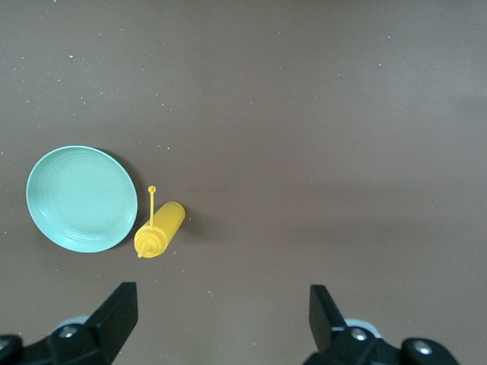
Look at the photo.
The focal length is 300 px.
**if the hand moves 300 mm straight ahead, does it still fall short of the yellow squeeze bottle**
No.

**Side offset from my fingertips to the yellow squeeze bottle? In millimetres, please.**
Left by 113 mm.

